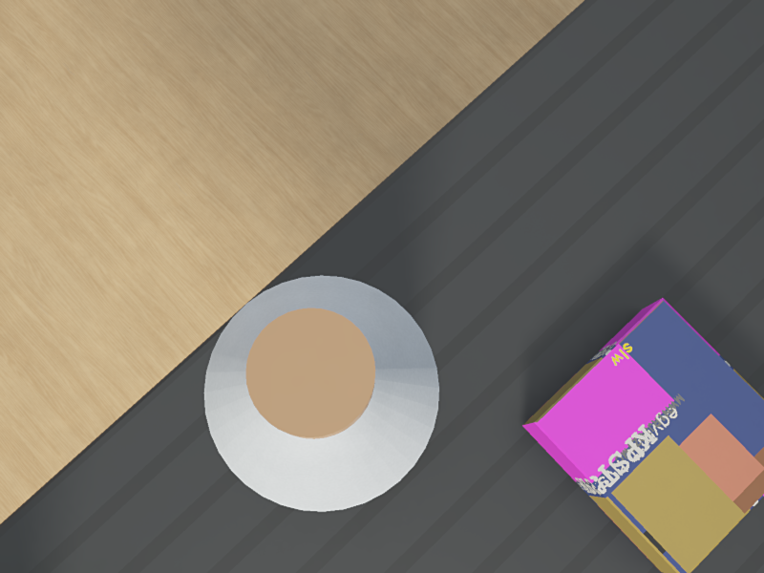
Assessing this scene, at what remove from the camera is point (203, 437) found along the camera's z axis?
14.36 inches

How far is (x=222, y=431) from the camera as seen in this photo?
24.2 cm

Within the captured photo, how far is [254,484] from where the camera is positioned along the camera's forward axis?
0.243m

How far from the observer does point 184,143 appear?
1.365m

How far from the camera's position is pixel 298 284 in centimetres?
25.3

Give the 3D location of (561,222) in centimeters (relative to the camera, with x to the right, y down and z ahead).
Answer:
(8.0, -2.9, 38.6)

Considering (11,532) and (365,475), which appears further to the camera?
(11,532)

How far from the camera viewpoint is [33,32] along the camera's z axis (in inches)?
55.05

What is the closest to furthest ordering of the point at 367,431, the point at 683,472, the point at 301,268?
the point at 367,431
the point at 683,472
the point at 301,268

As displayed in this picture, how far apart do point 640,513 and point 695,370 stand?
2.40 inches

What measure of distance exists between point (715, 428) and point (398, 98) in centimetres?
110.9

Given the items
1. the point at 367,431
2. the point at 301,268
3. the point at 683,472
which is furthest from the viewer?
the point at 301,268

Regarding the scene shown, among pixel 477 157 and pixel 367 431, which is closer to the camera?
pixel 367 431

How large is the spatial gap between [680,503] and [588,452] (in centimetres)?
4.0

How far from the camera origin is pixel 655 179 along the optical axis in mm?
391

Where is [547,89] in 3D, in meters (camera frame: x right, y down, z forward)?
(0.076, -0.091, 0.399)

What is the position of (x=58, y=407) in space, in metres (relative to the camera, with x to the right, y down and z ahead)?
(-0.476, 0.178, 1.280)

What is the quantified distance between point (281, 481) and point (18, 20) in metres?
1.380

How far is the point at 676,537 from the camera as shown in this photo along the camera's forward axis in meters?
0.333

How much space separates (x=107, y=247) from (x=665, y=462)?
3.712 ft

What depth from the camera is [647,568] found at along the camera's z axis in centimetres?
35.7

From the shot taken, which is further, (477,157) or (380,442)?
(477,157)

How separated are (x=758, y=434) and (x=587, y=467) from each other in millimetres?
69
